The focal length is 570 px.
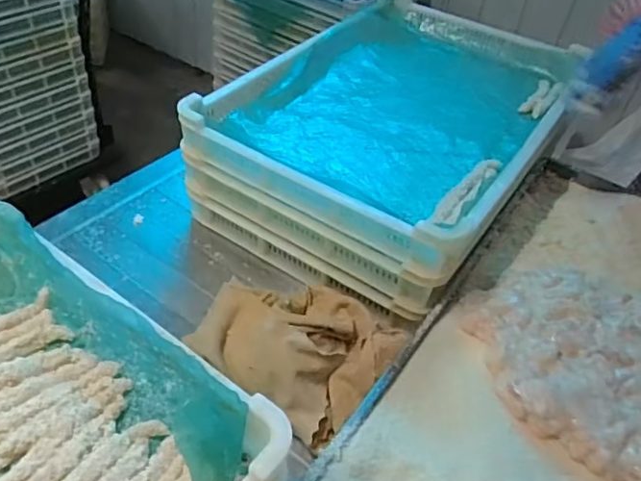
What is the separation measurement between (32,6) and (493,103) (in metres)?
1.353

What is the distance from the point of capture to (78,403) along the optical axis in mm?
440

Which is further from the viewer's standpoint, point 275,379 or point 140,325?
point 275,379

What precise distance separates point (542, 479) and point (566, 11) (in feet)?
5.510

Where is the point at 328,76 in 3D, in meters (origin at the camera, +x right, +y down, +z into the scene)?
(0.011, -0.262, 0.916)

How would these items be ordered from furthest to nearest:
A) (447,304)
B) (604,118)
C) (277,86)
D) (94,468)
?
(604,118) → (277,86) → (447,304) → (94,468)

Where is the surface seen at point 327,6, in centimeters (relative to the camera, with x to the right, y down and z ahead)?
(1.9, -73.3, 179.3)

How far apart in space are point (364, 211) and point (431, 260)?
9.1 centimetres

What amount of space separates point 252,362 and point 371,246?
7.28 inches

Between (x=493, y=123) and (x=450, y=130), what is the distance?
74 mm

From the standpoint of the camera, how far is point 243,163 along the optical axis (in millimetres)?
698

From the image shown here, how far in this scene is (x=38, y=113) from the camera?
175.7 cm

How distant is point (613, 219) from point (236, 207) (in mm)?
519

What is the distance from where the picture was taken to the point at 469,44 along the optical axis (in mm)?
1057

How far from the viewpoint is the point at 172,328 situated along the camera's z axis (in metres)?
0.692

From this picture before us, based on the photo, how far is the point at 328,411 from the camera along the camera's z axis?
1.913ft

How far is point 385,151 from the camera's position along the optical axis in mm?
781

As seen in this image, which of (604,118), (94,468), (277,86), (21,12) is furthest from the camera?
(604,118)

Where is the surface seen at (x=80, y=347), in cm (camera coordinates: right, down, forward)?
(-21.4, 9.5, 49.7)

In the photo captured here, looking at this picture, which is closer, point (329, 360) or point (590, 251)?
point (329, 360)

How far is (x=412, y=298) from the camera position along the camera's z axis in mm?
673

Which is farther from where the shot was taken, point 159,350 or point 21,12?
point 21,12

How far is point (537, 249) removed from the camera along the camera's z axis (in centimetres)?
75.0
